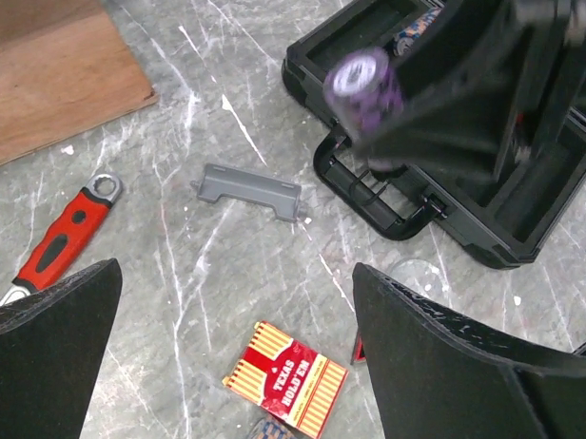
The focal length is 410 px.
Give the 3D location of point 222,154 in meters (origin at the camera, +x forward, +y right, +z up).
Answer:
(0.443, -0.078, 0.071)

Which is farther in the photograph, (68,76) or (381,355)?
(68,76)

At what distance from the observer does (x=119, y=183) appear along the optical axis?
39.1cm

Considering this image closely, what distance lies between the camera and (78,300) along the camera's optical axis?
108mm

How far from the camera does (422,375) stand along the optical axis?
0.092 metres

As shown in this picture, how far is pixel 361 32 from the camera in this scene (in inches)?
20.20

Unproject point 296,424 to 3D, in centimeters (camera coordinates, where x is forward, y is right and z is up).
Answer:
(34.7, 0.2, -17.4)

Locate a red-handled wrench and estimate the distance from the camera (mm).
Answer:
(54, 243), 351 mm

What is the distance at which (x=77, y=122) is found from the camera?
40.1cm

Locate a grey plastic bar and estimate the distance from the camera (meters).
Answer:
(249, 191), 0.426 meters

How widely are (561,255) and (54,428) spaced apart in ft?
1.801

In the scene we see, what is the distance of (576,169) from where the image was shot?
487 mm

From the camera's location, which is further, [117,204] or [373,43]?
[373,43]

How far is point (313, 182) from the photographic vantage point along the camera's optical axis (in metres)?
0.457

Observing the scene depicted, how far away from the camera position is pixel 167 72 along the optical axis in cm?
46.2

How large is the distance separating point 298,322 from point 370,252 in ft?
0.361

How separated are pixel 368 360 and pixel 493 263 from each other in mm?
369

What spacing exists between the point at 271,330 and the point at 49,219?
0.776 feet

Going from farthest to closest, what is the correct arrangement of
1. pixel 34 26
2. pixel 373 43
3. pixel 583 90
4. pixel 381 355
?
pixel 373 43 → pixel 34 26 → pixel 583 90 → pixel 381 355
